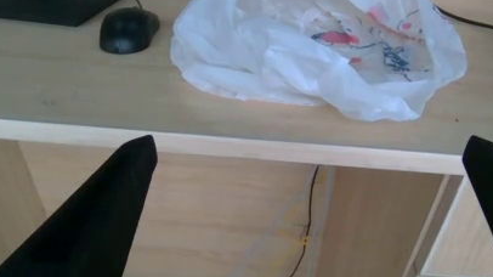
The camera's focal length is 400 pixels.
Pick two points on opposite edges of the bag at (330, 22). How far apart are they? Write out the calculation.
Physical size ≈ 29.0 cm
Edges: (191, 0), (463, 44)
Size in pixels = √((463 - 191)² + (44 - 0)²) = 276 px
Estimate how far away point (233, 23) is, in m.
0.341
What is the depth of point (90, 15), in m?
0.474
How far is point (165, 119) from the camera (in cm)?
31.2
